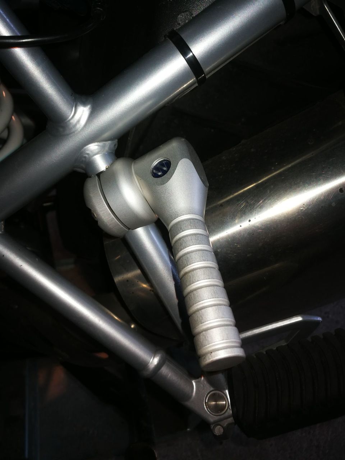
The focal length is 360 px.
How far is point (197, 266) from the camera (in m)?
0.201
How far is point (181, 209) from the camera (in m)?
0.206
